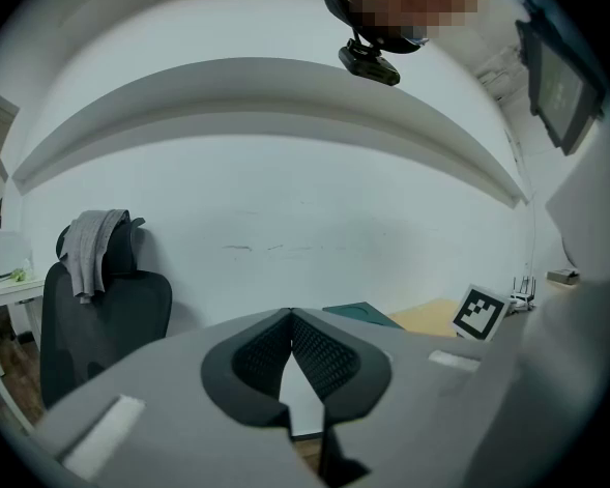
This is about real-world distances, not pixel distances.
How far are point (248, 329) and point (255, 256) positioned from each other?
0.360m

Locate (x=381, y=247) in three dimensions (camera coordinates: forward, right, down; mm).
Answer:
(503, 259, 12)

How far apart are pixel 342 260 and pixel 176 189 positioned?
21.73 inches

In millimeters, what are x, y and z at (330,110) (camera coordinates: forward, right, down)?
(450, 100, -478)

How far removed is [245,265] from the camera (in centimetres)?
41.6

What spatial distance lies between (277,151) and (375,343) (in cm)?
49.8

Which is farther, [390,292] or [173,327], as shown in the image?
[390,292]

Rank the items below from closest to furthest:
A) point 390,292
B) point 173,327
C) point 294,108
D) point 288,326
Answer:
point 288,326 → point 173,327 → point 294,108 → point 390,292

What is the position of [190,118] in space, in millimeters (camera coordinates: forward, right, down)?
(355, -384, -423)

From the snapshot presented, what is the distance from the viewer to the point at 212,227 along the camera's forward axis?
394 mm

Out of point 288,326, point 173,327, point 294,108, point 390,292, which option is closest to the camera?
point 288,326

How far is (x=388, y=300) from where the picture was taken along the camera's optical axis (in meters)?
0.516

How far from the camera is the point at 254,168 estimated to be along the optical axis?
0.411 metres

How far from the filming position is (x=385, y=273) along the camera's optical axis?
51.0 cm

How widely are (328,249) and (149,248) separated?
55.5cm

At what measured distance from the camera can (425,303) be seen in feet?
1.838

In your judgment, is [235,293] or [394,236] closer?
[235,293]

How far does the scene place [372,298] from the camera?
50.1 centimetres

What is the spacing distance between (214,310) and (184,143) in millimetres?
532

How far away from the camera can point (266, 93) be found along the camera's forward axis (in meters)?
0.375

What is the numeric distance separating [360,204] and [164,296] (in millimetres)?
588

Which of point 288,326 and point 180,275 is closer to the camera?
point 288,326

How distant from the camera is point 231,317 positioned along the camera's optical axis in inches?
16.12
